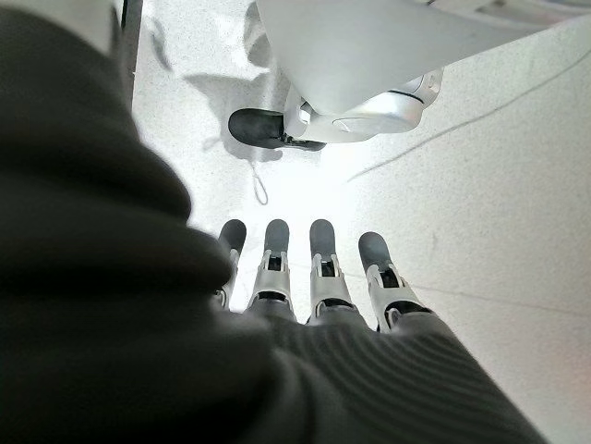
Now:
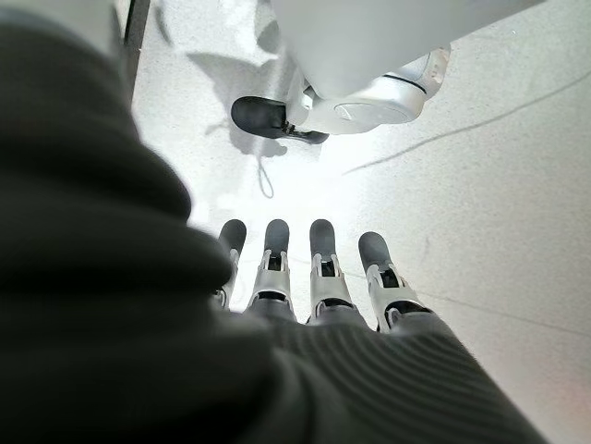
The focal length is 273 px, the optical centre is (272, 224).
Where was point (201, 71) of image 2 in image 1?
[196, 89]
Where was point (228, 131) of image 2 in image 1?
[226, 145]
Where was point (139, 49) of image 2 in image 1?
[133, 73]
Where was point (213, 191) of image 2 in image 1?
[217, 205]
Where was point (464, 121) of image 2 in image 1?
[460, 114]
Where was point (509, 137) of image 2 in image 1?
[507, 126]
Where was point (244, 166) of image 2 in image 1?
[244, 177]
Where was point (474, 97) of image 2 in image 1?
[468, 89]
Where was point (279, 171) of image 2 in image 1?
[278, 176]
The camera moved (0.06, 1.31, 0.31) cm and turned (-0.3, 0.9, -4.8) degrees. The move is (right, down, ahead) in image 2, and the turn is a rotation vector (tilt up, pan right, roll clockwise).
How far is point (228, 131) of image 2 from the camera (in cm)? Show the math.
Same point in image 1: (226, 145)
Lens distortion: small
With the camera's turn undone = (226, 145) rotated by (0.3, -0.9, 4.8) degrees = (228, 139)
Disparity in y = 139 - 131 = 8 px, too small to triangulate
Estimated depth ≈ 47.3 cm
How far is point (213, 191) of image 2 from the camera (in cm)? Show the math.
Same point in image 1: (217, 205)
Lens distortion: small
With the camera's turn undone = (217, 205) rotated by (0.3, -0.9, 4.8) degrees = (214, 199)
Disparity in y = 199 - 191 = 8 px, too small to triangulate
Estimated depth ≈ 48.8 cm
